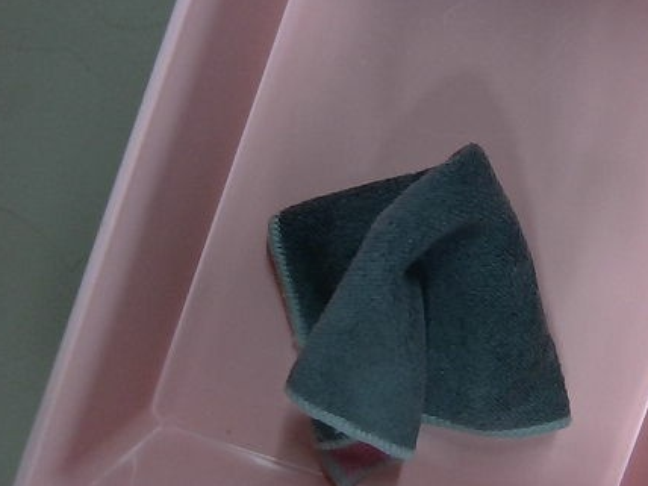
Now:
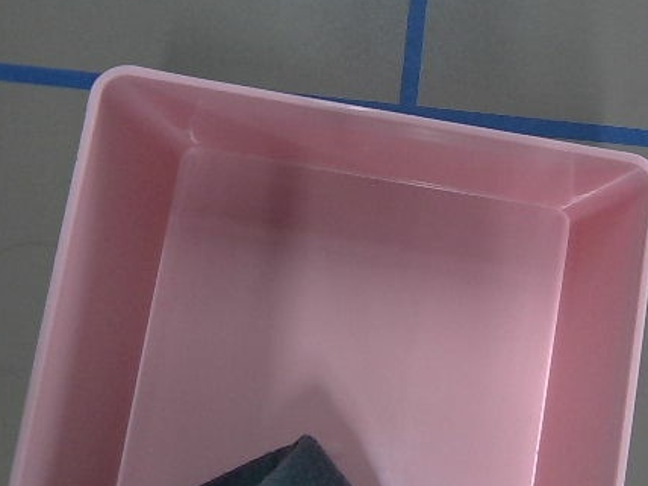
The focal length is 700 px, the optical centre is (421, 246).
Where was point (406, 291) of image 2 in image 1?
[595, 19]
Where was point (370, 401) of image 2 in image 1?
[530, 140]
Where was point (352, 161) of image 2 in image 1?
out of view
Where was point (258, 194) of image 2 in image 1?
out of view
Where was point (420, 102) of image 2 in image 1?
out of view
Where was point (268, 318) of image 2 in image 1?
[430, 20]
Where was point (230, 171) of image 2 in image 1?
out of view
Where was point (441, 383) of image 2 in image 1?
[615, 135]
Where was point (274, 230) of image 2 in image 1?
out of view
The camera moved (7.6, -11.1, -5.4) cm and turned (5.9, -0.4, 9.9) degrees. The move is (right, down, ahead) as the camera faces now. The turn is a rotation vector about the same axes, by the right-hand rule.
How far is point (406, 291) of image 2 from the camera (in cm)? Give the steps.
Match in image 1: (595, 19)
Lens distortion: small
Without the rotation = (595, 19) rotated by (-5.9, 0.4, -9.9) degrees = (561, 70)
Parallax in y = 70 − 291 = -221 px
Pixels from centre = 70 − 246 = -176 px
Depth = (focal length × move down − pixels from centre × move ahead) ÷ parallax = (700 × (-11.1) − (-176) × (-5.4)) ÷ (-221) = (-7770 − 950.4) ÷ (-221) = -8720.4 ÷ (-221) = 39.5 cm
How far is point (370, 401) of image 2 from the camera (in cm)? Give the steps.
Match in image 1: (530, 140)
Lens distortion: small
Without the rotation = (530, 140) rotated by (-5.9, 0.4, -9.9) degrees = (520, 195)
Parallax in y = 195 − 401 = -206 px
Pixels from centre = 195 − 246 = -51 px
Depth = (focal length × move down − pixels from centre × move ahead) ÷ parallax = (700 × (-11.1) − (-51) × (-5.4)) ÷ (-206) = (-7770 − 275.4) ÷ (-206) = -8045.4 ÷ (-206) = 39.1 cm
